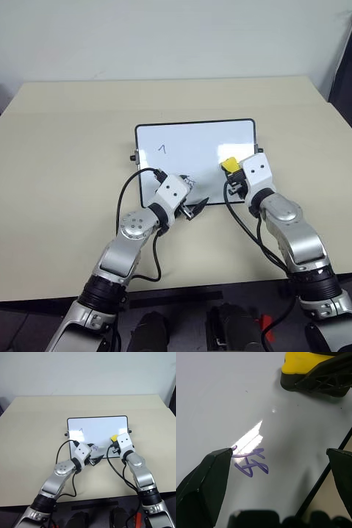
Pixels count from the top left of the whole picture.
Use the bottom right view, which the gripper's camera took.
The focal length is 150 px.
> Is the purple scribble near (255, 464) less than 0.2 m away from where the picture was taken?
Yes.
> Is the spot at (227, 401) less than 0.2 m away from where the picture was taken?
Yes.
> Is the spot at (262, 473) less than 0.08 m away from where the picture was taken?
No.
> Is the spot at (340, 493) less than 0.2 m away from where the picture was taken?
Yes.
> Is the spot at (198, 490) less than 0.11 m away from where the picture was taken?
Yes.
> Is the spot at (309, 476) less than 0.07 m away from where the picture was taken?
No.
